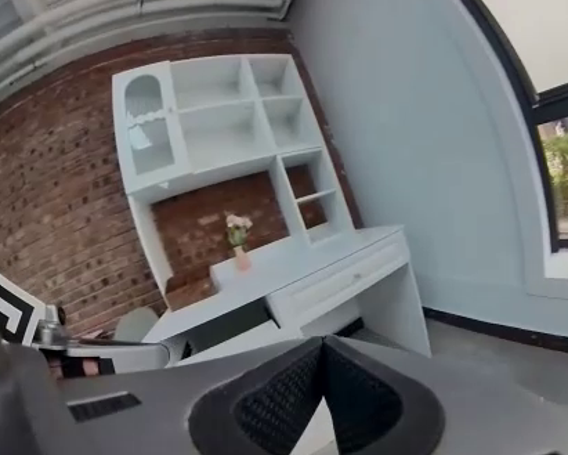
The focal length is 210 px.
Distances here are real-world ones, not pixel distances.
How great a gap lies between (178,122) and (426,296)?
1.65 metres

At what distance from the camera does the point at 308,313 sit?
2.087 ft

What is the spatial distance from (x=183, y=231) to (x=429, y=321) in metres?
1.61

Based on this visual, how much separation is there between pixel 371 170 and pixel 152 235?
126.6cm

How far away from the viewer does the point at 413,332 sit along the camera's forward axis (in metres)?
0.88

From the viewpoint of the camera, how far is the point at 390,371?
0.200 feet

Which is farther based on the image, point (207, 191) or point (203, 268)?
point (207, 191)

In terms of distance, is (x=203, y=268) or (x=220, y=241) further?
(x=220, y=241)

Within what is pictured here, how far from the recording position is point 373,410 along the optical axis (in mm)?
58

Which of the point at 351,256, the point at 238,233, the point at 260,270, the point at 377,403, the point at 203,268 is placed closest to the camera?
the point at 377,403

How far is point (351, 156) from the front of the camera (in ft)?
4.29

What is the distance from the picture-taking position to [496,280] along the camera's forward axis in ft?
2.06

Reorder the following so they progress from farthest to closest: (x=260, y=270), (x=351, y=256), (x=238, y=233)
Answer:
(x=238, y=233) → (x=260, y=270) → (x=351, y=256)

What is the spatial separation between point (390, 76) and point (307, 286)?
1.06 meters

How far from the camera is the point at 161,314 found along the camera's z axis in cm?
109.0

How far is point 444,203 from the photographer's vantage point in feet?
2.64

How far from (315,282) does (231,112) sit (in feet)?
3.19

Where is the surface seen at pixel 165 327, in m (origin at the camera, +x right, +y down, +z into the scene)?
(-0.372, 0.296, 0.580)

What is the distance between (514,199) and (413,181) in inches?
19.40

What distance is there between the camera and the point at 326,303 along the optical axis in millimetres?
656

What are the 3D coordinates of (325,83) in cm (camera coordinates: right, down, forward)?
(25.5, -101.7, 129.1)

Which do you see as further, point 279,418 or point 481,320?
point 481,320

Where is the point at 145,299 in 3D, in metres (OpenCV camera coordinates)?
(-0.791, 0.391, 1.077)
